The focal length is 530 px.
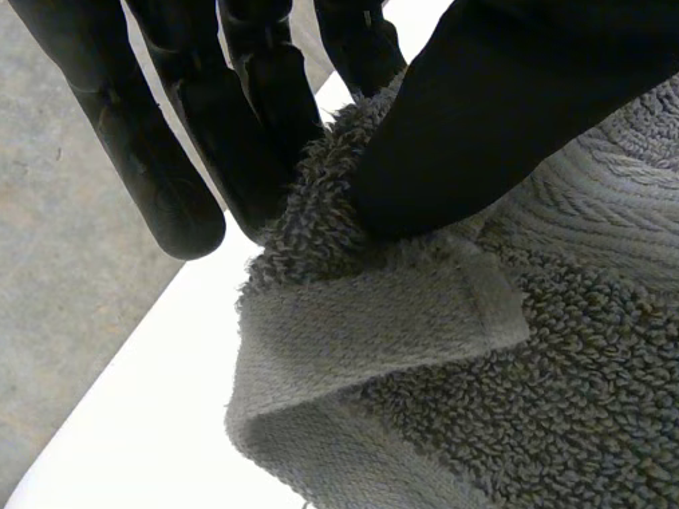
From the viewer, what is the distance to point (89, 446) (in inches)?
16.07

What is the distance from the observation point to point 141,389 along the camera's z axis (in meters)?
0.398

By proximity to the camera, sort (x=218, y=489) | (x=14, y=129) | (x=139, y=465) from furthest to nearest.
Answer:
(x=14, y=129), (x=139, y=465), (x=218, y=489)

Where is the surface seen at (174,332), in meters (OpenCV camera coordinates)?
(-0.132, 0.063, 0.418)

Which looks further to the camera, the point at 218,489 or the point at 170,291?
the point at 170,291

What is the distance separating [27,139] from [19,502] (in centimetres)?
32.1

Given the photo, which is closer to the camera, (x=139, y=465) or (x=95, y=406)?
(x=139, y=465)

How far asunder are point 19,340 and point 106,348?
0.076 meters

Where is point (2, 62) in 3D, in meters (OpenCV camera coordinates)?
(-0.284, -0.162, 0.432)

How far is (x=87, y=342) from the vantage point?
1.646 feet

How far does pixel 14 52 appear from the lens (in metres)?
0.435

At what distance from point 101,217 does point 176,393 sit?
0.223 meters

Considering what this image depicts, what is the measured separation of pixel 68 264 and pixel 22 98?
0.494ft

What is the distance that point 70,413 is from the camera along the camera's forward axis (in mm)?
504

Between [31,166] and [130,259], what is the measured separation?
0.118 m

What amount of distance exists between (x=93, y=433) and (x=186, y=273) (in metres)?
0.160

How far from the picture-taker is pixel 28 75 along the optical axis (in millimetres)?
443

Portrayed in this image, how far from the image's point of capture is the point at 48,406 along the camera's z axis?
0.495 m

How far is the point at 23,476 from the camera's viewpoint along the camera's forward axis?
1.624 feet

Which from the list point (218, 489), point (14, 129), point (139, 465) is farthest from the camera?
point (14, 129)

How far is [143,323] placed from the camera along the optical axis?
502 millimetres

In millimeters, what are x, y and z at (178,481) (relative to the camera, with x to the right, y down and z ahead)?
(-84, 119, 273)
